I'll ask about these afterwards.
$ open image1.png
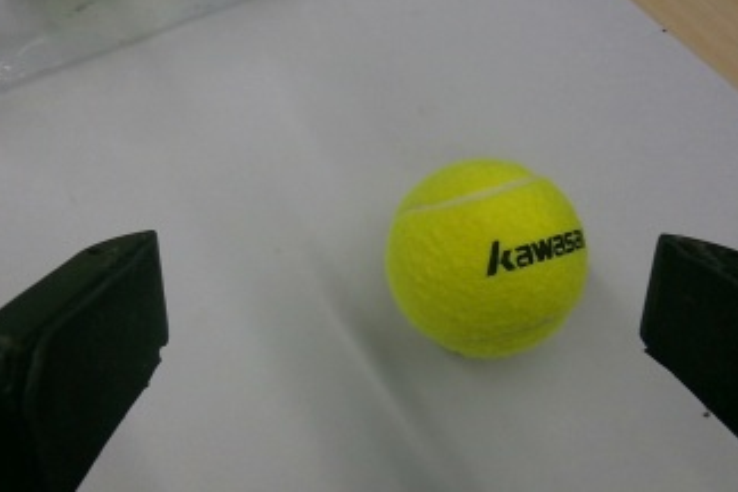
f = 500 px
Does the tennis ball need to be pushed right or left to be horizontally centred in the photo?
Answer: left
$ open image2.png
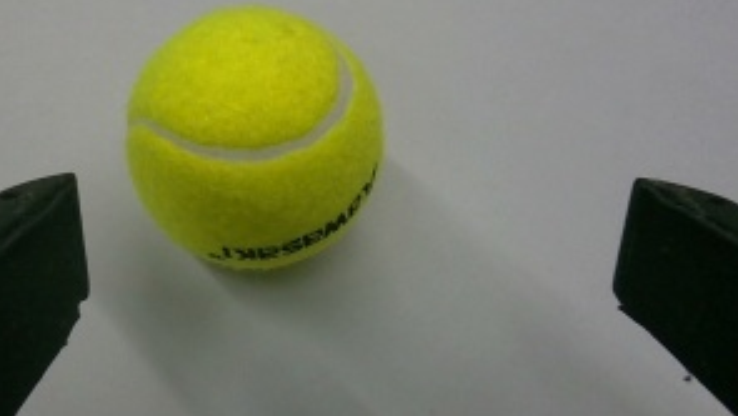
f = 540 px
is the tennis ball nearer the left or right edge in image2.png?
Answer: left
